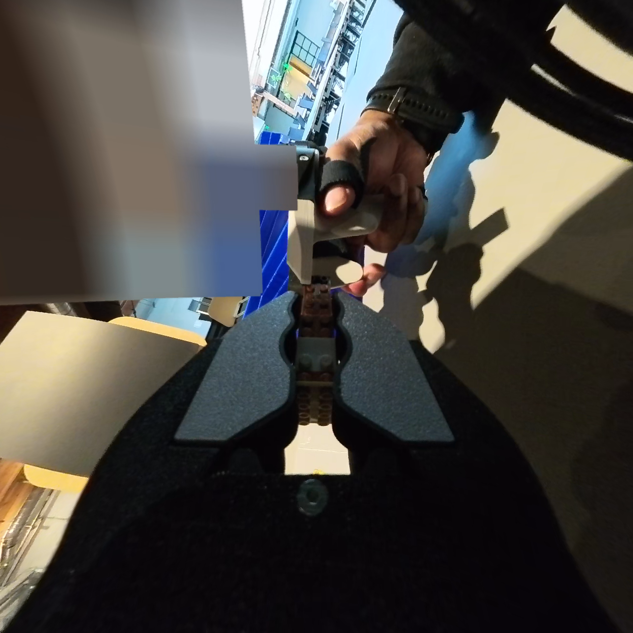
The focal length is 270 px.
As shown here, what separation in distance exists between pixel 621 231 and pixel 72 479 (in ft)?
2.53

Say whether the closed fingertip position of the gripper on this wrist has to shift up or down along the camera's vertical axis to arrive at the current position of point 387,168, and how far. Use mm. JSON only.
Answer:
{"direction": "up", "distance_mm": 112}

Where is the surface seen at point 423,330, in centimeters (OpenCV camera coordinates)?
(8.7, 1.1, 21.4)

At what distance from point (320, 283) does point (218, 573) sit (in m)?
0.12

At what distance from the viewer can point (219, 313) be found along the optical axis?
2050mm

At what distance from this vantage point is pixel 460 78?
23.5 cm

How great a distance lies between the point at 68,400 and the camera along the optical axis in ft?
1.77

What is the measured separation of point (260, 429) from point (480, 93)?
0.34m

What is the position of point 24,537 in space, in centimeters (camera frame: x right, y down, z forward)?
(-522.6, 394.7, 474.8)

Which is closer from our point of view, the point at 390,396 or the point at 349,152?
the point at 390,396

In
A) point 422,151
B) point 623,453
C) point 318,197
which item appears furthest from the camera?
point 422,151

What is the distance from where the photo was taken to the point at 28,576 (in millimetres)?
4708

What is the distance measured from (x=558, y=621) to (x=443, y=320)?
178mm

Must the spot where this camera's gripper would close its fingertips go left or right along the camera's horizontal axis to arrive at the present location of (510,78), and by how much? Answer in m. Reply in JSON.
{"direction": "right", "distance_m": 0.046}

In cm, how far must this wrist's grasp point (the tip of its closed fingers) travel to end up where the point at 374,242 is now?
11.9

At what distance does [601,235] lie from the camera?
0.421ft

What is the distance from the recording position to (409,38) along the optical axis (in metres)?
0.23

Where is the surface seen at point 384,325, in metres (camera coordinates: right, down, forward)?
(0.026, 0.003, 0.101)

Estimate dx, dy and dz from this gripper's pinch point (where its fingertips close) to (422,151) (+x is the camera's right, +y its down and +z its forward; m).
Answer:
(0.100, -0.142, 0.104)

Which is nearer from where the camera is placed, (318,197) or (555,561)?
(555,561)

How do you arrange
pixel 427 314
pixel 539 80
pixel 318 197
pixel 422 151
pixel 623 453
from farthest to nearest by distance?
1. pixel 422 151
2. pixel 427 314
3. pixel 318 197
4. pixel 623 453
5. pixel 539 80

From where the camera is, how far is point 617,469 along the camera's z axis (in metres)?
0.10

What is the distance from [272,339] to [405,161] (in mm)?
224

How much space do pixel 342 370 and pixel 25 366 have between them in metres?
0.80

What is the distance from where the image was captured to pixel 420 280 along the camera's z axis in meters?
0.24

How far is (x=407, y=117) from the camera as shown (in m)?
0.23

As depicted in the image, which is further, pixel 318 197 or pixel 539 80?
pixel 318 197
